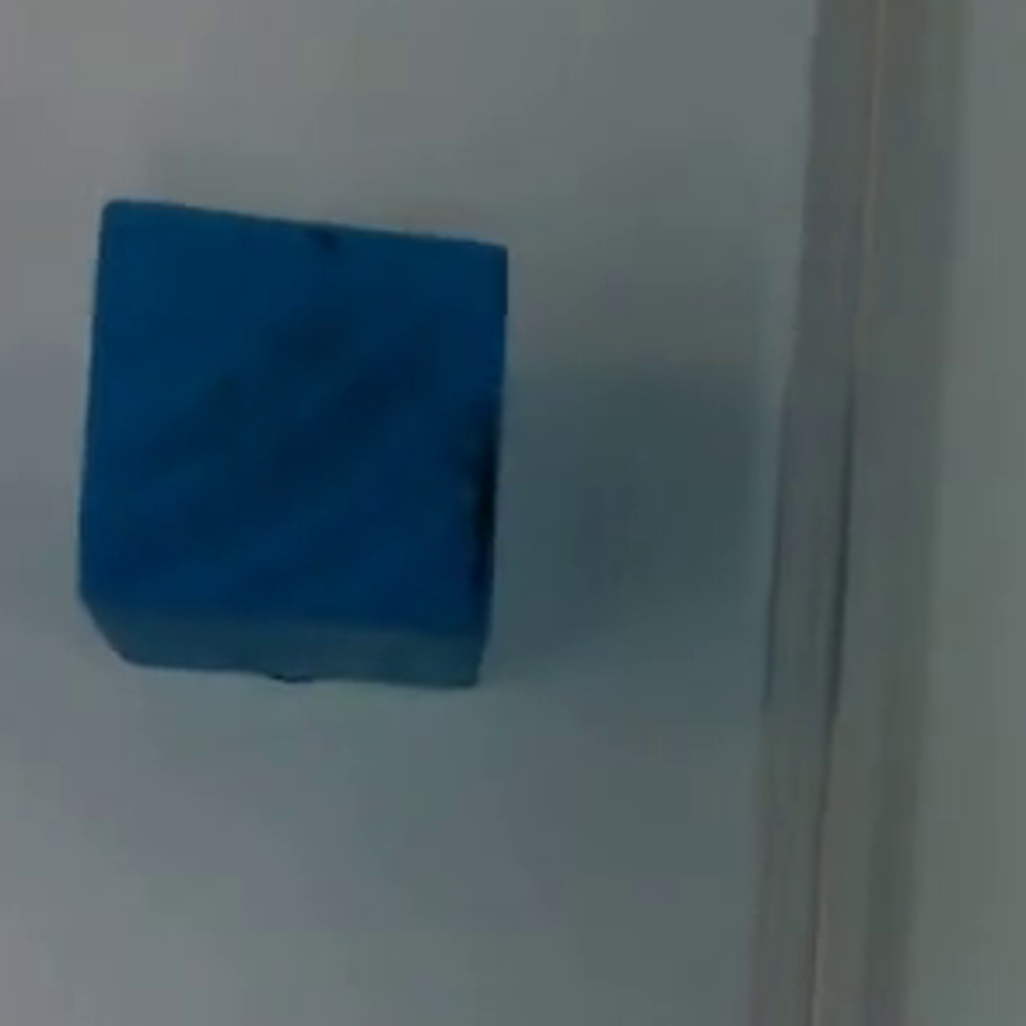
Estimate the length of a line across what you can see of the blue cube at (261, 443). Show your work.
Actual size ≈ 5.0 cm
Endpoints: (89, 431), (494, 461)
Size in pixels = √((494 - 89)² + (461 - 431)²) = 406 px
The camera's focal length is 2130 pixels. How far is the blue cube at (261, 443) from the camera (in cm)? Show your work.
Depth = focal length × actual size / size in pixels = 2130 × 5.0 / 406 = 26.2 cm
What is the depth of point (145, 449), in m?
0.265
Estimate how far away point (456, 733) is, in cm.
31.5
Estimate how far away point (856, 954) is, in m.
0.320
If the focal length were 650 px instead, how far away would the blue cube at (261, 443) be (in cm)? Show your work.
Depth = focal length × actual size / size in pixels = 650 × 5.0 / 406 = 8.0 cm
